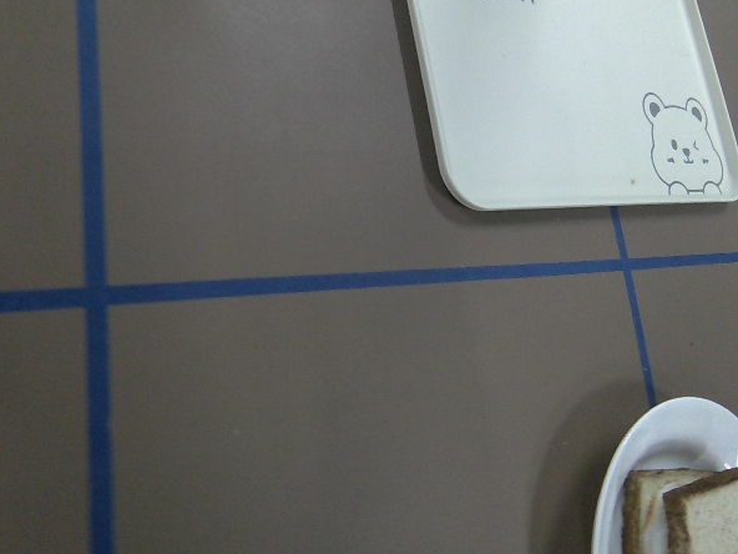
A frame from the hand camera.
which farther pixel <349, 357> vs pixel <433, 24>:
Pixel <433, 24>.
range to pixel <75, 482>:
26.5 cm.
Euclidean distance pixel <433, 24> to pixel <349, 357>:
25.3 cm.
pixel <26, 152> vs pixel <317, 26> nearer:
Pixel <26, 152>.
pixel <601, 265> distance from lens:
46.8 cm.
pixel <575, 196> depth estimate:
46.3 cm.
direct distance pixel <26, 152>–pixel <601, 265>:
40.3 cm.
